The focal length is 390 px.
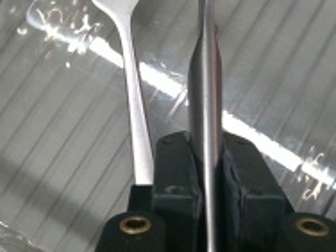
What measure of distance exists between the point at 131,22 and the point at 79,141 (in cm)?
5.6

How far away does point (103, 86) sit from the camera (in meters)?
0.163

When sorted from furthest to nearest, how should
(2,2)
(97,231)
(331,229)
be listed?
(2,2) > (97,231) > (331,229)

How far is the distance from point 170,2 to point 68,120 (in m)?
0.068

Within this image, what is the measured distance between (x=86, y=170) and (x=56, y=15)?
7.0cm

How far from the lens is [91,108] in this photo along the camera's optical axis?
160mm

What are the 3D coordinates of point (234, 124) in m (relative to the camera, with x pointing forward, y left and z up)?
(0.160, -0.027, 0.001)

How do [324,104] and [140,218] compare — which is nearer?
[140,218]

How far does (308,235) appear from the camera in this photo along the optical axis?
67 millimetres

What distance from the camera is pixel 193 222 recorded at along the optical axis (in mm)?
77

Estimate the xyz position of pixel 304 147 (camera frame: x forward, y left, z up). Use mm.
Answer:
(158, -55, -9)

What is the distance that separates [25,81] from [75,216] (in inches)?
2.41

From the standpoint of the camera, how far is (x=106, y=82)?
0.163 metres

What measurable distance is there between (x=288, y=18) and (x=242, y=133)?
0.055 metres

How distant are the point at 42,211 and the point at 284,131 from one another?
0.103m

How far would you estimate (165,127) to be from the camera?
6.24 inches

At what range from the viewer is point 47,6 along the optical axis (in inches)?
6.76

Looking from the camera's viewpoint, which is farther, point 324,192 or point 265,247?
point 324,192

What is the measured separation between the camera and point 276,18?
0.171m

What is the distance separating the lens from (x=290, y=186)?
154mm

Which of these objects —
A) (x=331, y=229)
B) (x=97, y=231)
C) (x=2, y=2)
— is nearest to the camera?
(x=331, y=229)

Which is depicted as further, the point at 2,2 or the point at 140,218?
the point at 2,2

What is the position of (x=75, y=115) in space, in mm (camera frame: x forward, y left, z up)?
(160, 38, 4)
